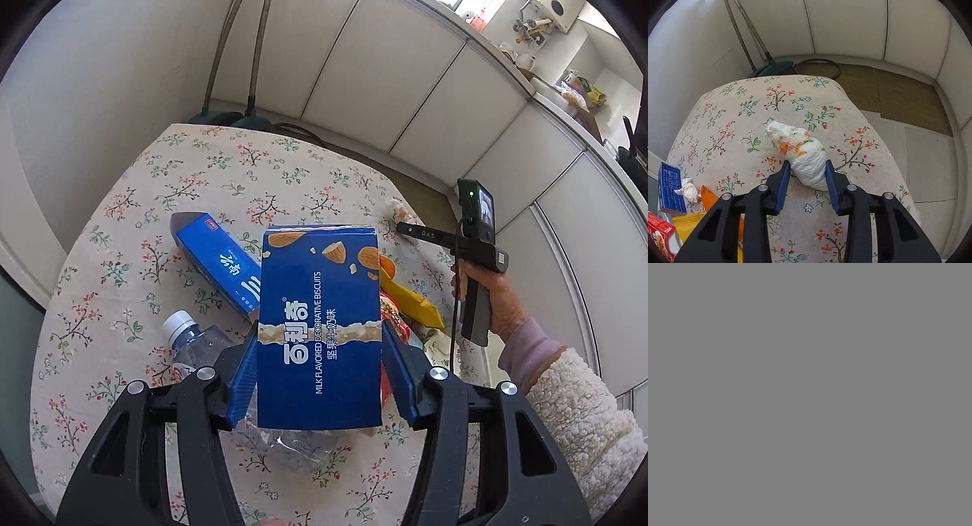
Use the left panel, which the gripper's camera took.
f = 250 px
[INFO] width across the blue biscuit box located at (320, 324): 2.0 inches
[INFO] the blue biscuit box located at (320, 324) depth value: 4.0 inches
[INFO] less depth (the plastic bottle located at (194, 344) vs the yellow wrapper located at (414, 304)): the plastic bottle
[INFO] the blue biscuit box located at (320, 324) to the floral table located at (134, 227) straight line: 10.6 inches
